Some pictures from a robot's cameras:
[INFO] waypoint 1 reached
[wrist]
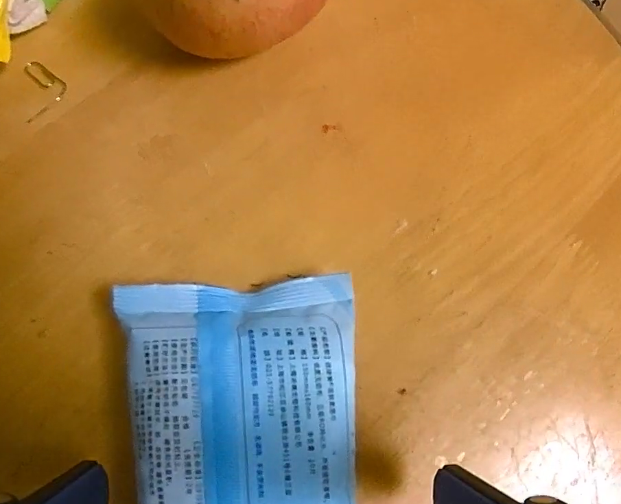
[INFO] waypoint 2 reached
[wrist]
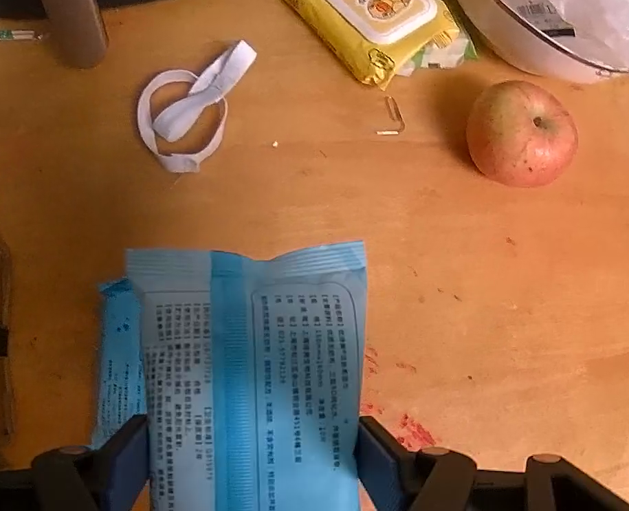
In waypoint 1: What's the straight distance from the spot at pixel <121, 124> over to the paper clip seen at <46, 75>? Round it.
Around 5cm.
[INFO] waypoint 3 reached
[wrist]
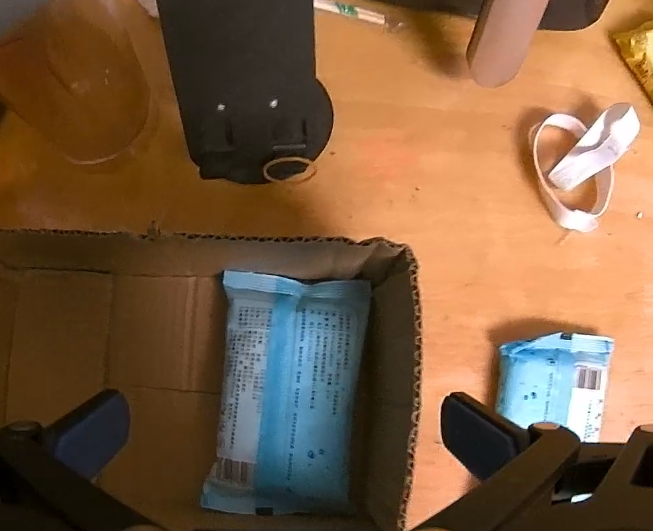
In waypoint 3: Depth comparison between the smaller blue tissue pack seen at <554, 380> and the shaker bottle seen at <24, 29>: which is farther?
It's the smaller blue tissue pack.
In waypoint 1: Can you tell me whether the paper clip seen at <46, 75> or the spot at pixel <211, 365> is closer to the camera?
The spot at pixel <211, 365> is nearer.
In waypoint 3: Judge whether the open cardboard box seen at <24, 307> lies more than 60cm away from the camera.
no
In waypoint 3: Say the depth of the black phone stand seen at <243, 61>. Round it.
The black phone stand seen at <243, 61> sits about 21cm away.
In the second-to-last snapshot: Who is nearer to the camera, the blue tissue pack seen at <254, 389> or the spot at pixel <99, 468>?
Closer: the spot at pixel <99, 468>
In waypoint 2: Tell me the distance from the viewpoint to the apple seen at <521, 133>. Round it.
Roughly 30cm.
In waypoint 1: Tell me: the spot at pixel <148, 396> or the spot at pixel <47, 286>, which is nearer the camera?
Should be the spot at pixel <148, 396>.
